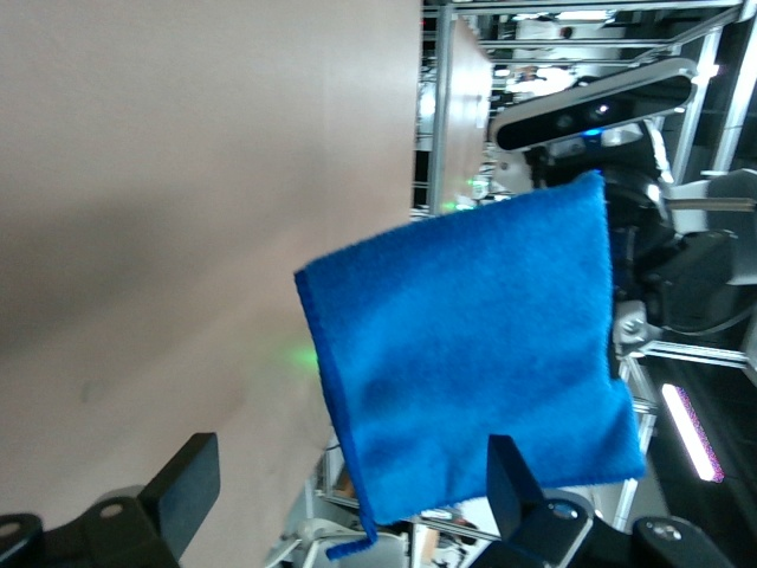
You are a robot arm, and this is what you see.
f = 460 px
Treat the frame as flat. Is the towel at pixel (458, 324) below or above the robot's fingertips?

above

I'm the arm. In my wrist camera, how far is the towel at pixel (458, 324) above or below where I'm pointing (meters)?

up by 0.044 metres

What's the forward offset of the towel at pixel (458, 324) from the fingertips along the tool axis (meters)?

around 0.039 metres

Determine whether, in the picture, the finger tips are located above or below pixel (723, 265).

below

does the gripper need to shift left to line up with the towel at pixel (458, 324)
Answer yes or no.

no

